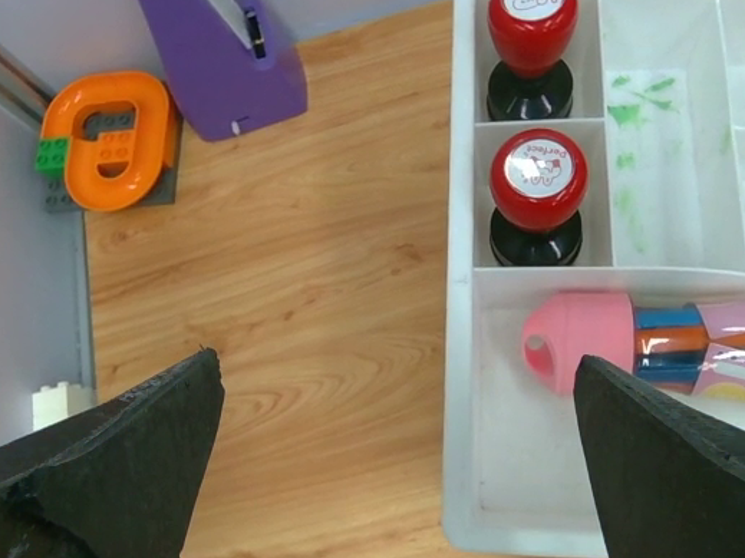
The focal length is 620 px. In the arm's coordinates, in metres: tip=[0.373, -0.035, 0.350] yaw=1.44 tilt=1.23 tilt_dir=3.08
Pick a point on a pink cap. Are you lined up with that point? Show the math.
Pink cap: pixel (580, 324)
Spot straight below the gripper: (478, 462)
Gap right in the image ≈ 0.054 m
Gap up in the image ≈ 0.034 m
Image right, in the arm's axes = (cos(yaw), sin(yaw)) = (cos(1.44), sin(1.44)) = (0.130, 0.991)
Image up, in the arm's axes = (-sin(yaw), cos(yaw)) = (-0.991, 0.130)
Move = gap right * image right + gap up * image up = 0.054 * (0.130, 0.991) + 0.034 * (-0.991, 0.130) = (-0.027, 0.058) m
New position = tip + move = (0.373, -0.035) + (-0.027, 0.058) = (0.346, 0.023) m
Length of the move = sqrt((-0.027)^2 + 0.058^2) = 0.064 m
Lined up (within 0.02 m)? 0.064 >= 0.02, so no
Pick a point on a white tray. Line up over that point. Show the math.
White tray: pixel (732, 215)
Spot straight below the gripper: (478, 462)
Gap right in the image ≈ 0.122 m
Gap up in the image ≈ 0.086 m
Image right, in the arm's axes = (cos(yaw), sin(yaw)) = (cos(1.44), sin(1.44)) = (0.130, 0.991)
Image up, in the arm's axes = (-sin(yaw), cos(yaw)) = (-0.991, 0.130)
Move = gap right * image right + gap up * image up = 0.122 * (0.130, 0.991) + 0.086 * (-0.991, 0.130) = (-0.069, 0.132) m
New position = tip + move = (0.373, -0.035) + (-0.069, 0.132) = (0.304, 0.097) m
Length of the move = sqrt((-0.069)^2 + 0.132^2) = 0.149 m
Lined up before moving (within 0.02 m)? 0.149 >= 0.02, so no
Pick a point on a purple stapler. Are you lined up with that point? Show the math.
Purple stapler: pixel (233, 66)
Spot straight below the gripper: (478, 462)
Gap right in the image ≈ -0.186 m
Gap up in the image ≈ 0.306 m
Image right, in the arm's axes = (cos(yaw), sin(yaw)) = (cos(1.44), sin(1.44)) = (0.130, 0.991)
Image up, in the arm's axes = (-sin(yaw), cos(yaw)) = (-0.991, 0.130)
Move = gap right * image right + gap up * image up = -0.186 * (0.130, 0.991) + 0.306 * (-0.991, 0.130) = (-0.327, -0.145) m
New position = tip + move = (0.373, -0.035) + (-0.327, -0.145) = (0.046, -0.180) m
Length of the move = sqrt((-0.327)^2 + (-0.145)^2) = 0.358 m
Lined up (within 0.02 m)? 0.358 >= 0.02, so no
